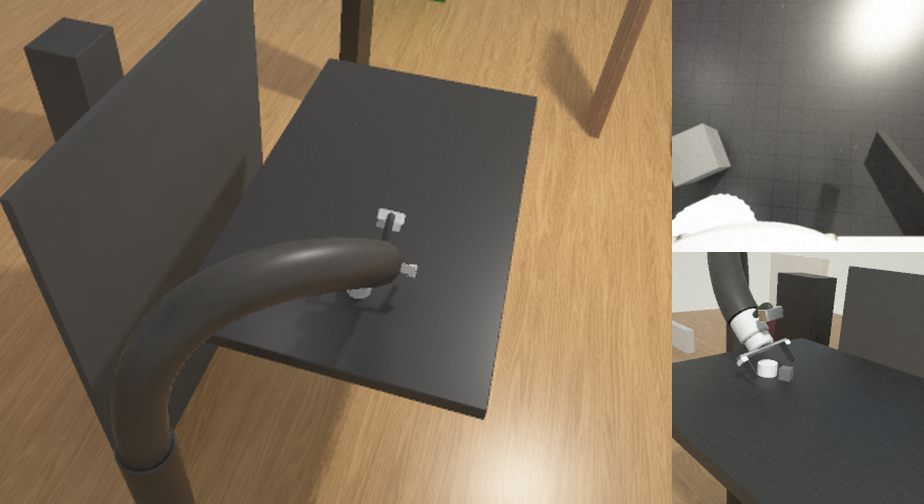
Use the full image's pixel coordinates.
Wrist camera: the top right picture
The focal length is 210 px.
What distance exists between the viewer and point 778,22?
0.149 meters

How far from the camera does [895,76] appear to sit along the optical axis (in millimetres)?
148

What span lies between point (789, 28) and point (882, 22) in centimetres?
6.2

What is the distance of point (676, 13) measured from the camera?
146 mm

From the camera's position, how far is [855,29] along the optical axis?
15.2cm

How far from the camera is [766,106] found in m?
0.139

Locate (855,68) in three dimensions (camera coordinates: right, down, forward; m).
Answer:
(0.036, -0.038, 0.147)

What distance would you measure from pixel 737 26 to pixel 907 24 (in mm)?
115

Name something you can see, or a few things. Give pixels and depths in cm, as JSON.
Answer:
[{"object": "cap", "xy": [710, 215], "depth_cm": 10.0}, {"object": "cube", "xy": [694, 155], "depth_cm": 10.5}]

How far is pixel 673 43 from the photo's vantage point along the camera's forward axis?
0.142 metres

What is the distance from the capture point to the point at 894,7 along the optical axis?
0.514ft

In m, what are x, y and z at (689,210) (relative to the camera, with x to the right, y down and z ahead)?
(-0.055, 0.043, 0.099)

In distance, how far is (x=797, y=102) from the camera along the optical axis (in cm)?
14.1

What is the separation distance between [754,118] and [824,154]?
51mm

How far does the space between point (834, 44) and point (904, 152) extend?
0.082 m
